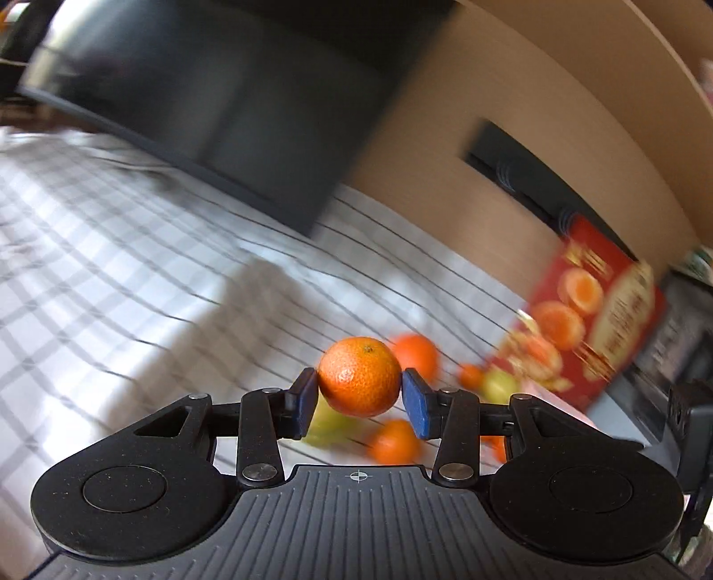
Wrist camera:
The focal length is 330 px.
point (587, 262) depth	47.2 cm
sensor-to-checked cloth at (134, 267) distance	26.4 cm
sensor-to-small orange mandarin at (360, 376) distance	13.5 cm
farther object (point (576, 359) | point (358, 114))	Point (576, 359)
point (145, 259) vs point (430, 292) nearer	Point (145, 259)
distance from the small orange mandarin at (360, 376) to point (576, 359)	52.9 cm
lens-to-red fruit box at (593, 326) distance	47.4 cm
